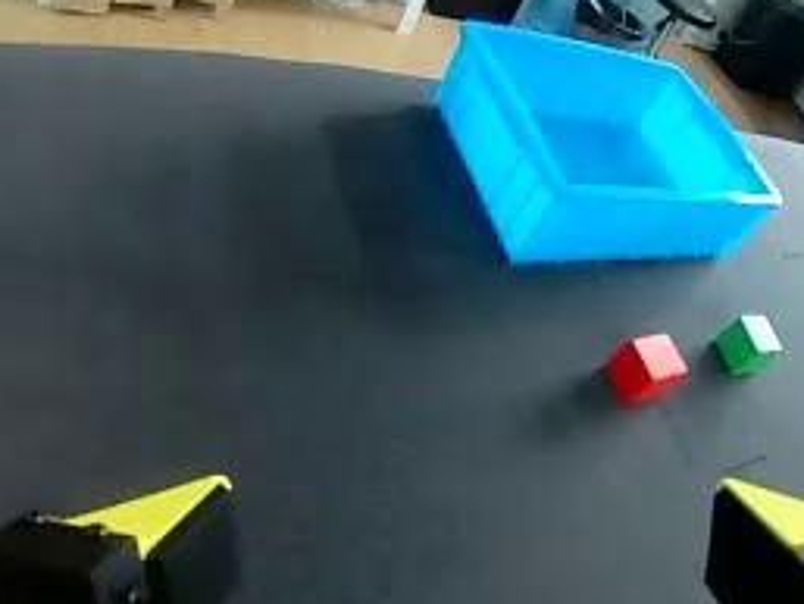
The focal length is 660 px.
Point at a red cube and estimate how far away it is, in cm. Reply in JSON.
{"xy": [646, 370], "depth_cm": 35.7}
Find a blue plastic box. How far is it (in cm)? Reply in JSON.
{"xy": [630, 233], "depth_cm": 42.7}
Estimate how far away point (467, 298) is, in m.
0.375
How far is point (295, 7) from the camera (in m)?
1.836
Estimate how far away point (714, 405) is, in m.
0.396
